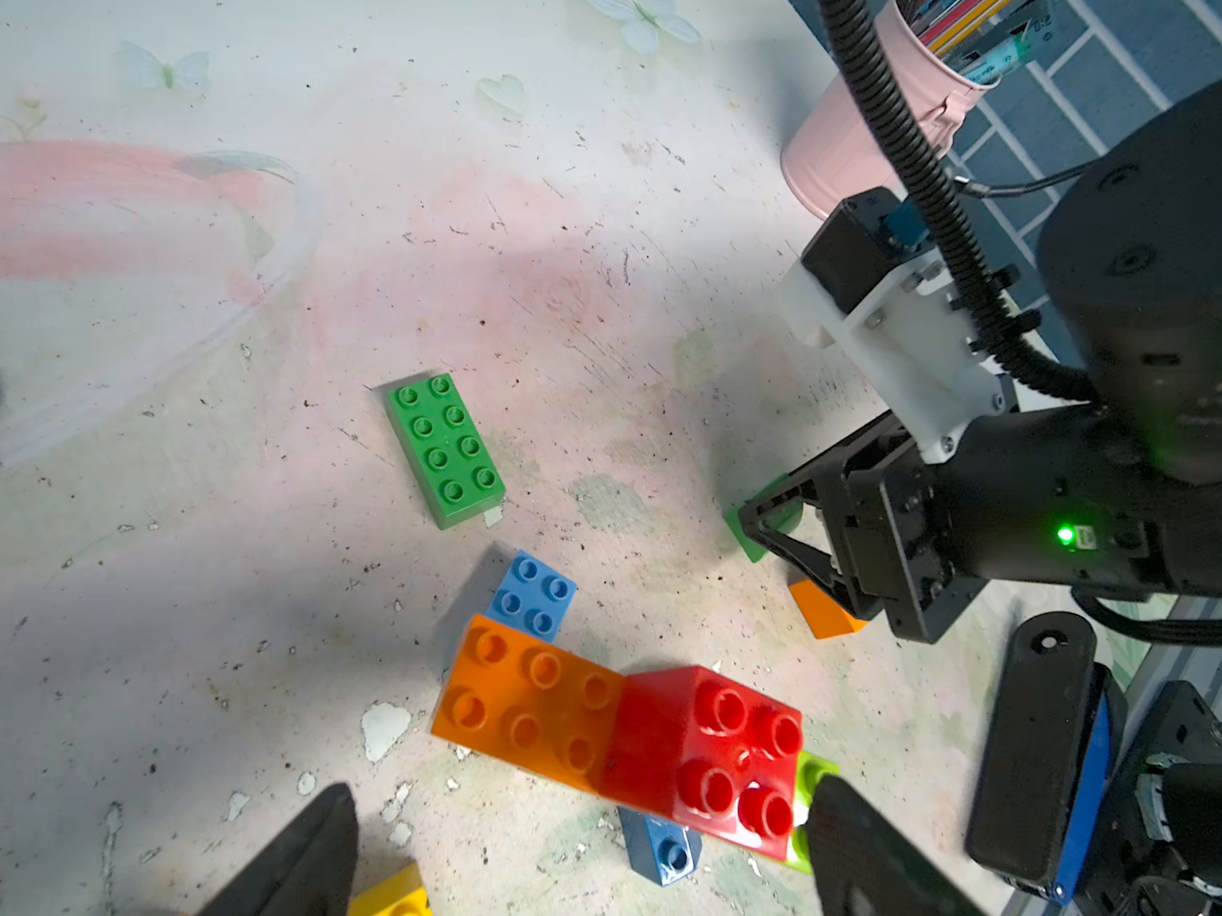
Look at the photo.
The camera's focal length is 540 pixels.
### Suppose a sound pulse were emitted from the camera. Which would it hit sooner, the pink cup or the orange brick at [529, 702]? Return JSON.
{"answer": "the orange brick"}

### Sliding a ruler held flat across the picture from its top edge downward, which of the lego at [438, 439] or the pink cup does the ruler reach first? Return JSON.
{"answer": "the pink cup"}

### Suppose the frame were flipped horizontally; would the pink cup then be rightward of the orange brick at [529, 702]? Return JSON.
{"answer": "no"}

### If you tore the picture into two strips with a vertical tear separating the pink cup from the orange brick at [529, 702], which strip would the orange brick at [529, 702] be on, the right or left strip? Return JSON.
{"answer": "left"}

